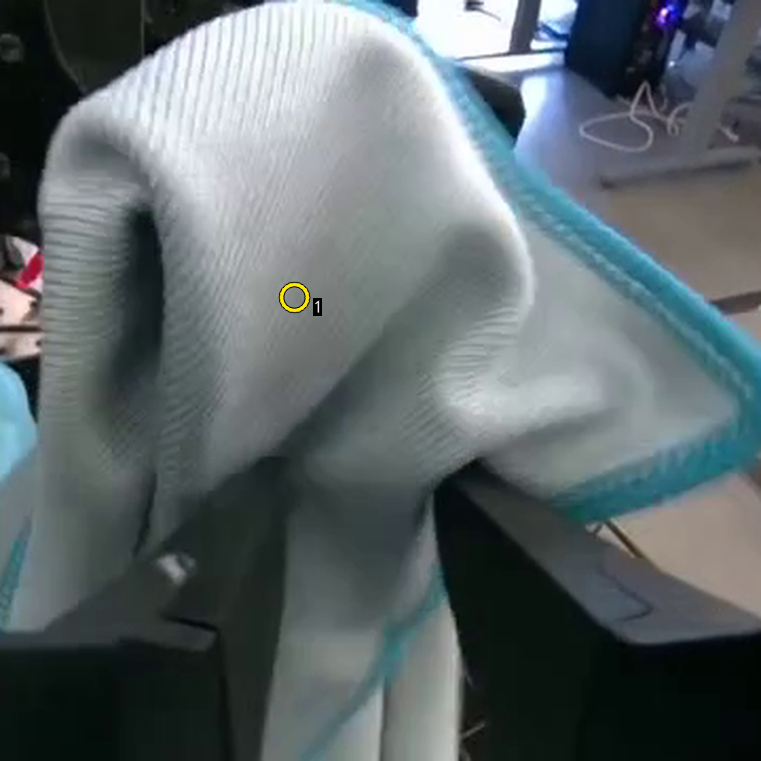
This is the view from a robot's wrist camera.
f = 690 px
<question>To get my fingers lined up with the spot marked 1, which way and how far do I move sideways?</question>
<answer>Left 13 millimeters.</answer>
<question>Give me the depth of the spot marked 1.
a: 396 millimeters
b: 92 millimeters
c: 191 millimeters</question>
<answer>b</answer>
